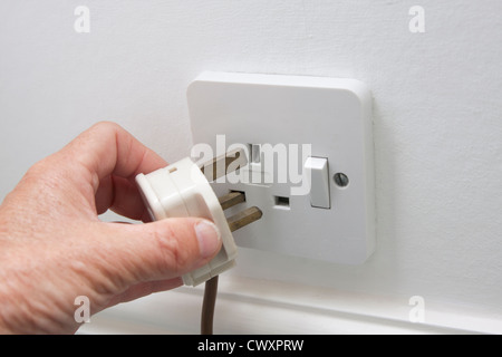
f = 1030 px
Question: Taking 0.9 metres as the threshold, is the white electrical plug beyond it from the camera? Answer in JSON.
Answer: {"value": false}

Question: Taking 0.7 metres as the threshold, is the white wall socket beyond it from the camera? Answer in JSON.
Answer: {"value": false}

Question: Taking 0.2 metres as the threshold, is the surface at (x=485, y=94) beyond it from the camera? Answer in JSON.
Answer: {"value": true}

